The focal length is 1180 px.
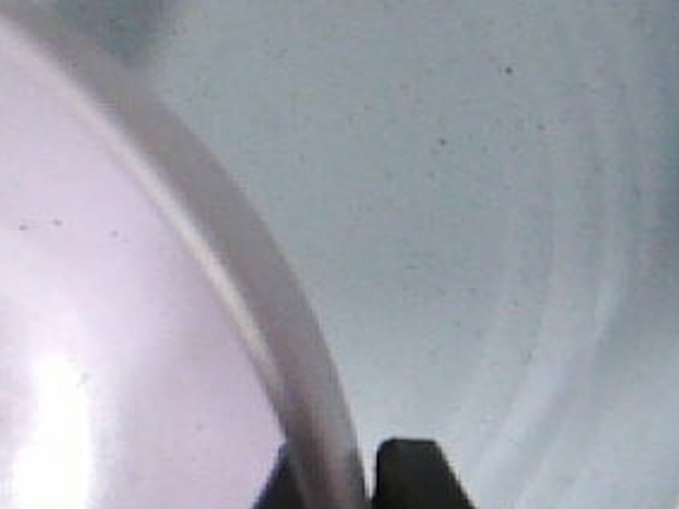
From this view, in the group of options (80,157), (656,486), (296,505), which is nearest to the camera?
(296,505)

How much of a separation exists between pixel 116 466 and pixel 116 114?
69 millimetres

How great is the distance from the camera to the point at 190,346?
14.4 centimetres

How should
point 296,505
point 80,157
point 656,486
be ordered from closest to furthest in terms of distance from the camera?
point 296,505
point 80,157
point 656,486

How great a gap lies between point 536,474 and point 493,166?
5.5 cm

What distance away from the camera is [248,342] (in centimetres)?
9.8

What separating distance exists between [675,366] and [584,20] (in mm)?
60

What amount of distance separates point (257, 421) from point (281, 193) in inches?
2.96

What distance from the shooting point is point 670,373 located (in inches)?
7.77

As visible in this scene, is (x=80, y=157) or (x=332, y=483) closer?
(x=332, y=483)

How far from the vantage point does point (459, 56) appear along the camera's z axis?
208mm

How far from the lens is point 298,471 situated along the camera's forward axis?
0.347ft

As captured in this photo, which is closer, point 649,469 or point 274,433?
point 274,433

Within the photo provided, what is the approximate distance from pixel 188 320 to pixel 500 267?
0.083m

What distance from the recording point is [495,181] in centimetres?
21.0

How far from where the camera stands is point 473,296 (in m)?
0.212

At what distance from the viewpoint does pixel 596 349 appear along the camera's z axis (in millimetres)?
206

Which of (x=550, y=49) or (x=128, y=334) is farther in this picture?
(x=550, y=49)

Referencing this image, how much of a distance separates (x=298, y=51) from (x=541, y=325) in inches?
2.55

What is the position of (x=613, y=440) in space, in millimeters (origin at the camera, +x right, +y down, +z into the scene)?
(47, 32, 203)

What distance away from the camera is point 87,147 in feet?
0.444

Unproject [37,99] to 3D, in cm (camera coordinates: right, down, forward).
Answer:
(-3.4, -1.7, 13.3)

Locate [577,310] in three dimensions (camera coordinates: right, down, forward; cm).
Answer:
(4.2, 1.0, 20.8)
